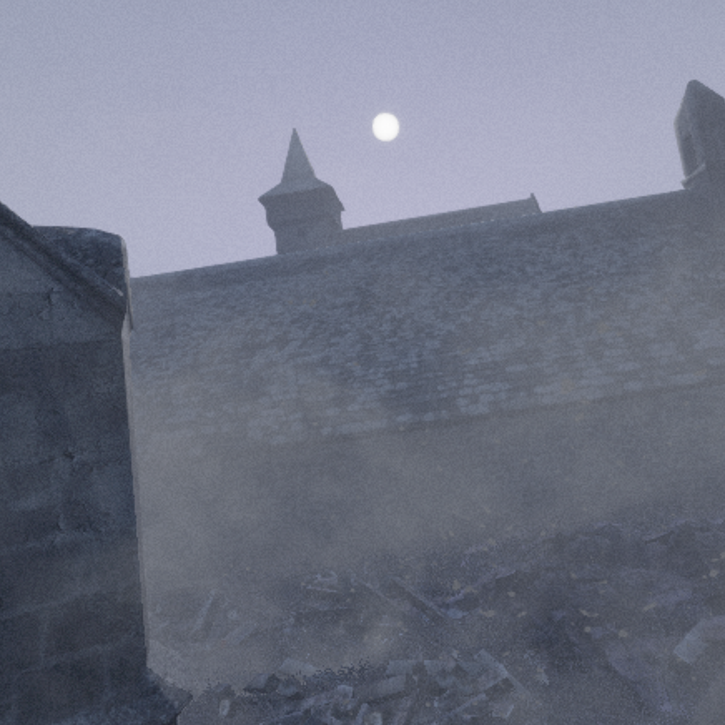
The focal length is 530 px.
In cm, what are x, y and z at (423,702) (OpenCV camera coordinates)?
(76, 391, 664)

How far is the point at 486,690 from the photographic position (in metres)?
6.31

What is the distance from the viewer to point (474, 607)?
29.8 feet

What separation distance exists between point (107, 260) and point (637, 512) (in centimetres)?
1132

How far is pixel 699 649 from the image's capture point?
6.09m

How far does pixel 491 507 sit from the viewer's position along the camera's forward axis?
495 inches

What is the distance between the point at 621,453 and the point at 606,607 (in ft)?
19.1

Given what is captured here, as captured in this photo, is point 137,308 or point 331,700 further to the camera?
point 137,308

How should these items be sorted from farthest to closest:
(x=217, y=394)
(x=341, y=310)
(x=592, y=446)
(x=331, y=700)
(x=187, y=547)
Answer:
1. (x=341, y=310)
2. (x=217, y=394)
3. (x=187, y=547)
4. (x=592, y=446)
5. (x=331, y=700)

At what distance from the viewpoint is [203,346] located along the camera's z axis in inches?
668

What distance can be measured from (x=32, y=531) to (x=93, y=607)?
0.60 metres

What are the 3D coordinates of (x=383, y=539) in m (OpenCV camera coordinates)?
(0.57, 4.05, 12.99)

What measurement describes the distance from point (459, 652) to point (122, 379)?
6061 mm

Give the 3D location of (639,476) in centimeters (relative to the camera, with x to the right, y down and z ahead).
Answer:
(646, 263, 1202)

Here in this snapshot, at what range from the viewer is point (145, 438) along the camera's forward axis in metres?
14.4

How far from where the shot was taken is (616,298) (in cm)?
1428

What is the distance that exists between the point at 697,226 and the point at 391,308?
10.4 meters

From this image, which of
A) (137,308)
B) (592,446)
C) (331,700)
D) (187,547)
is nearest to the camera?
(331,700)

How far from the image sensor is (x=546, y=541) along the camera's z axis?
10.4 metres

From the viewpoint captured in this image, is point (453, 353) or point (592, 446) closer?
point (592, 446)

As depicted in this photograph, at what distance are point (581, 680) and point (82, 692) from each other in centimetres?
493

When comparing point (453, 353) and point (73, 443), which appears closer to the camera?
point (73, 443)

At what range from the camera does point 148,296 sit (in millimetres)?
20368
